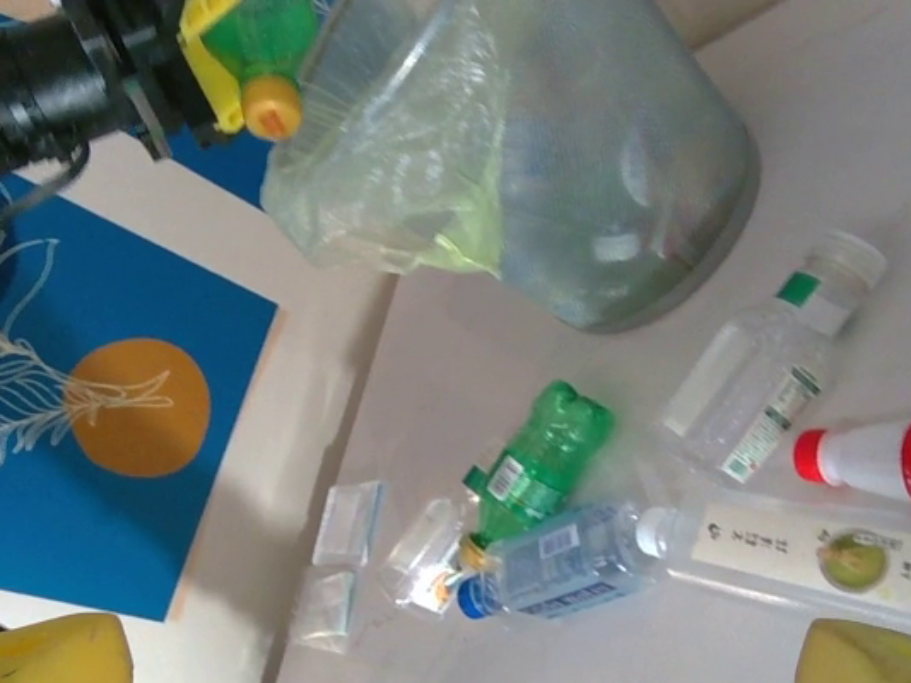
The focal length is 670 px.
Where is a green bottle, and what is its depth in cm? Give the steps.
Position in the image: (532, 478)
Edges: (470, 539), (595, 402)
Apparent size = √((595 − 470)² + (539 − 402)²) = 185 px
Actual size ≈ 14.8 cm
Distance from the camera = focal length × actual size ÷ apparent size = 670 × 14.8 ÷ 185 = 53.6 cm
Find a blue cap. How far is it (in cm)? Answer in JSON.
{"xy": [470, 593], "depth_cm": 50.8}
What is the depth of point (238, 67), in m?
0.37
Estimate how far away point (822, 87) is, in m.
0.49
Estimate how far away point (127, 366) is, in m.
0.76
